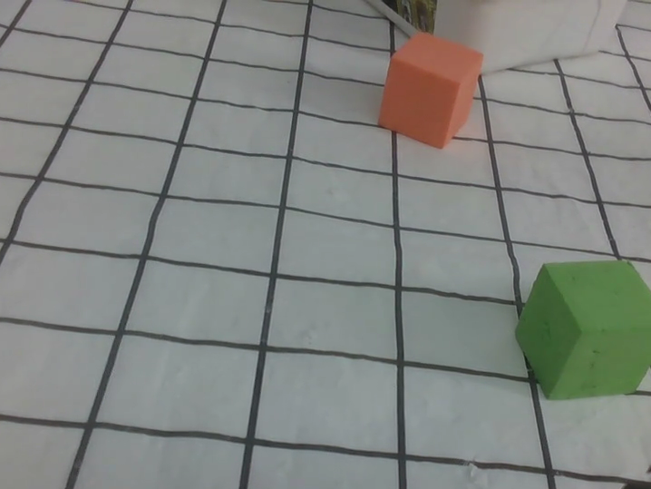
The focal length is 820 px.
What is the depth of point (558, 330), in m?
0.28
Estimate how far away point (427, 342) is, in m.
0.31
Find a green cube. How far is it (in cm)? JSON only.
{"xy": [596, 323], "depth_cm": 27.1}
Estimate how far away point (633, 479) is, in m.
0.28
